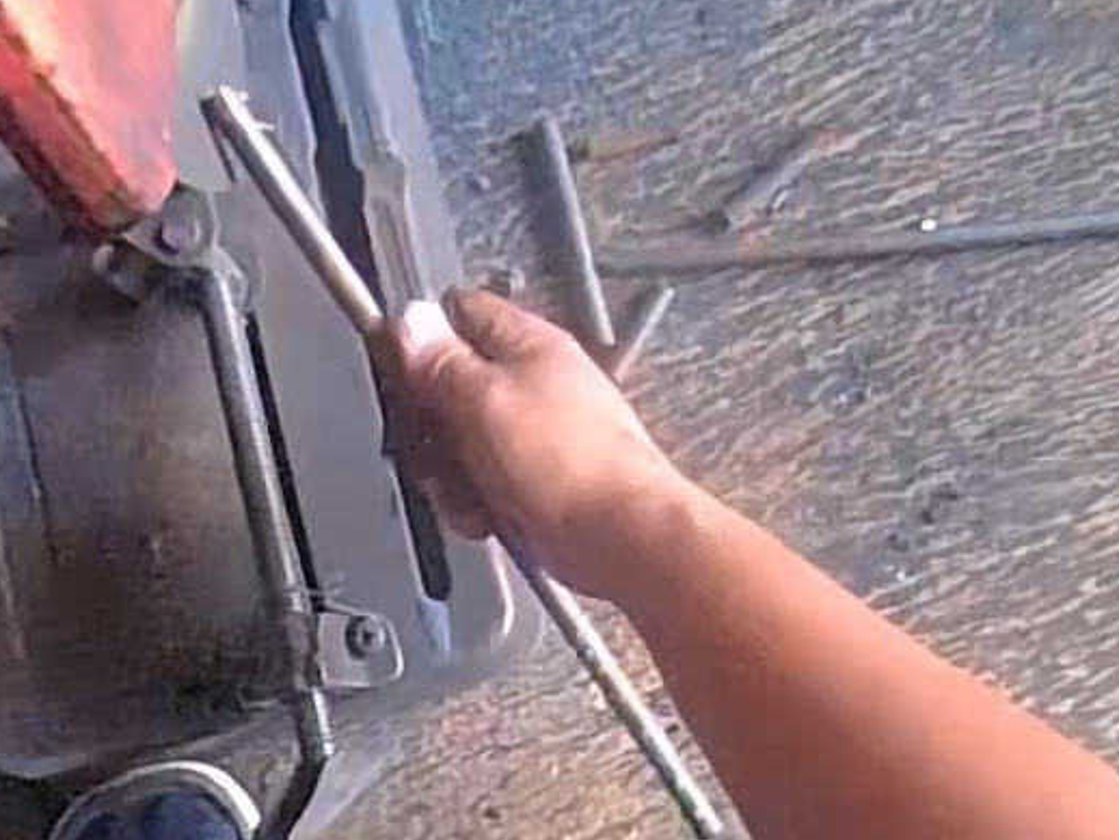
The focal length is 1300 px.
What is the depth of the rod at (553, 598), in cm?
50.1
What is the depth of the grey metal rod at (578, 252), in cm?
67.6
